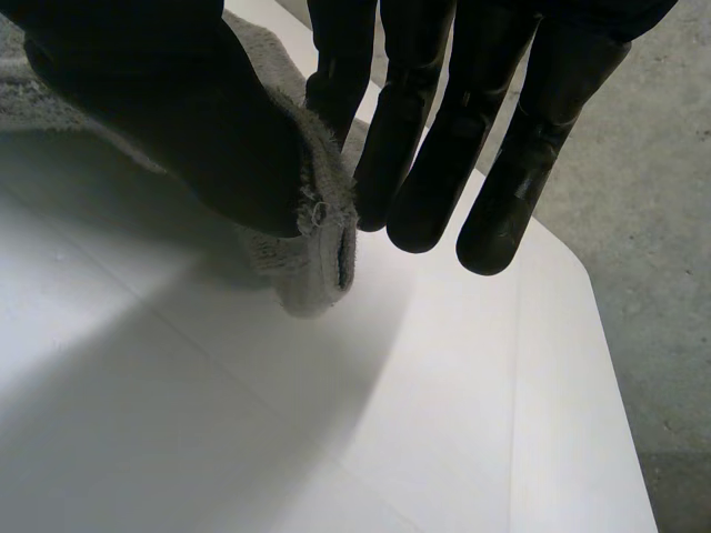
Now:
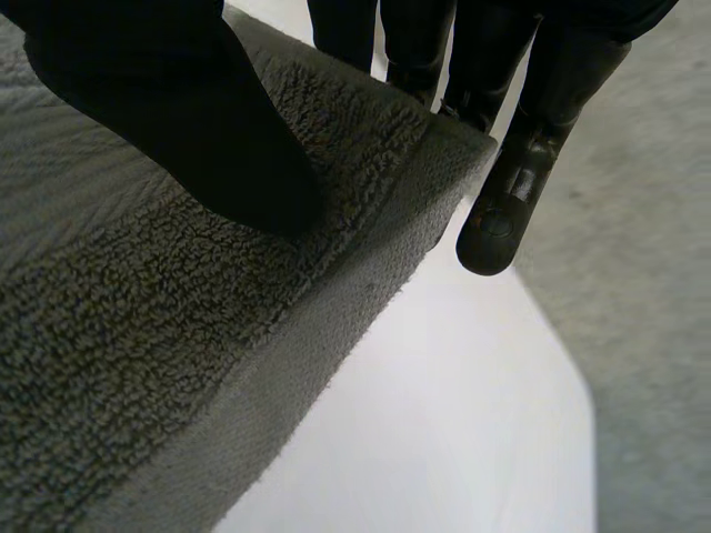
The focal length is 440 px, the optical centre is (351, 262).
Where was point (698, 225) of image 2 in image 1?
[622, 85]
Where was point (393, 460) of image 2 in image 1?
[417, 290]
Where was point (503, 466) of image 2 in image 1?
[511, 301]
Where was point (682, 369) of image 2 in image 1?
[650, 213]
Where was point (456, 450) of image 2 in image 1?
[466, 288]
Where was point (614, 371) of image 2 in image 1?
[596, 235]
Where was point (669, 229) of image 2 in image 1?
[600, 96]
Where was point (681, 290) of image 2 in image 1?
[627, 145]
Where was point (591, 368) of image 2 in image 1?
[576, 240]
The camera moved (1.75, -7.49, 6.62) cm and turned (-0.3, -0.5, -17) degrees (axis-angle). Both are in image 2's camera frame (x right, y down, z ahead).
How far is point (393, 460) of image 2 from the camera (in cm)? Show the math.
Match in image 1: (417, 290)
Lens distortion: small
With the camera's turn undone = (417, 290) rotated by (0.3, 0.5, 17) degrees = (410, 306)
Parallax in y = 306 - 460 = -154 px
Pixels from centre = 306 - 262 = 44 px
Depth = (focal length * move down - pixels from centre * move ahead) / parallax = (440 * (-7.49) - 44 * 6.62) / (-154) = (-3295.6 - 291.28) / (-154) = -3586.88 / (-154) = 23.3 cm
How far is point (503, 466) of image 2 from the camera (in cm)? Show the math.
Match in image 1: (511, 301)
Lens distortion: small
With the camera's turn undone = (511, 301) rotated by (0.3, 0.5, 17) degrees = (497, 345)
Parallax in y = 345 - 466 = -121 px
Pixels from centre = 345 - 262 = 83 px
Depth = (focal length * move down - pixels from centre * move ahead) / parallax = (440 * (-7.49) - 83 * 6.62) / (-121) = (-3295.6 - 549.46) / (-121) = -3845.06 / (-121) = 31.8 cm
